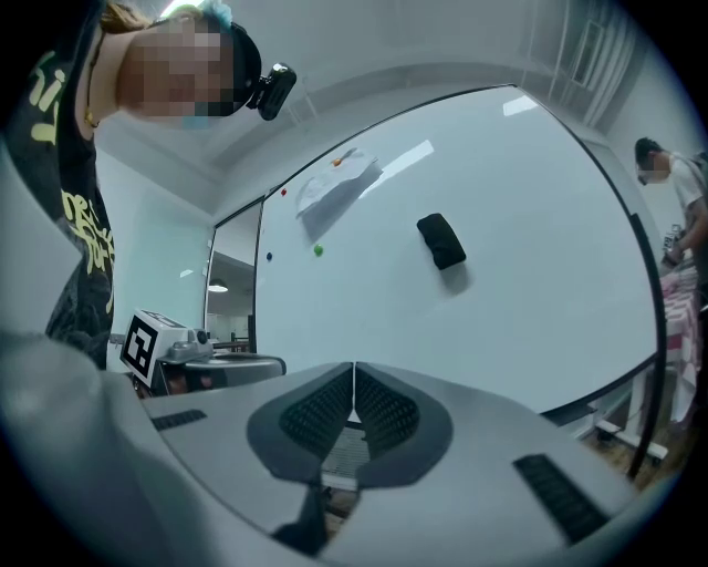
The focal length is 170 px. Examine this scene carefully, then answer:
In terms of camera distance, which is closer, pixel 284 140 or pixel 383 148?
pixel 383 148

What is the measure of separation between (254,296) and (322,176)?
51.6 centimetres

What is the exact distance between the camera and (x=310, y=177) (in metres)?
0.570

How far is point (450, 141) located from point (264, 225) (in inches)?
29.05

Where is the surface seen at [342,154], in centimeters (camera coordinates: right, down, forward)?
(-3.7, -45.0, 50.9)

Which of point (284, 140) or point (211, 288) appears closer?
point (284, 140)

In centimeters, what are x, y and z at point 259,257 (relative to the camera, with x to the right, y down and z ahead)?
(-38.7, -9.7, 63.3)

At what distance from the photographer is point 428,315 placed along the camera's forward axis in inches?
11.54

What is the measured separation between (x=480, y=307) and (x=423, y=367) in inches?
5.92

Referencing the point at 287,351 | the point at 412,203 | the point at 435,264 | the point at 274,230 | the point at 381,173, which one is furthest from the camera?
the point at 274,230

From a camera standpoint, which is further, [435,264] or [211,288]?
[211,288]

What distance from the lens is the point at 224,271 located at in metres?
2.069

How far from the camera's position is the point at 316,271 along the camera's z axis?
45.7cm

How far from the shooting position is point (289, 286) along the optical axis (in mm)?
506

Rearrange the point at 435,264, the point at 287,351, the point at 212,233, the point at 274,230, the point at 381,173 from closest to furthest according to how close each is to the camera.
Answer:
1. the point at 435,264
2. the point at 381,173
3. the point at 287,351
4. the point at 274,230
5. the point at 212,233

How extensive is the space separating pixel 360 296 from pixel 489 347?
0.901ft

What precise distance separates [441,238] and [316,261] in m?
0.325

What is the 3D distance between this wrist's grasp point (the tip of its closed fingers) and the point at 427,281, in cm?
25.6

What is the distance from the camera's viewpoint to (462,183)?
0.971 feet

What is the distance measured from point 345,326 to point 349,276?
0.119 meters

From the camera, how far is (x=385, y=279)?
35.2 cm

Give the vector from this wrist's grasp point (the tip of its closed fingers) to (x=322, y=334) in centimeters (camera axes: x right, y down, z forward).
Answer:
(-7.0, 8.5, 30.1)

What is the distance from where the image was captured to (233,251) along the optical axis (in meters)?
1.830

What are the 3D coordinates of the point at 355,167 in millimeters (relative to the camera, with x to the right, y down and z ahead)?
(8, -336, 439)

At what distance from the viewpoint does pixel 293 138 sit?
146.4 centimetres

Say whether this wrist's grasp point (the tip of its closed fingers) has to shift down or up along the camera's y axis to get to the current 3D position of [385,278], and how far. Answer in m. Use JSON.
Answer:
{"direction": "up", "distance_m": 0.058}

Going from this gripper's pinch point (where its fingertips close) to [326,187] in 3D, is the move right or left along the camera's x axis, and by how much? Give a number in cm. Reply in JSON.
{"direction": "left", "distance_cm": 7.5}
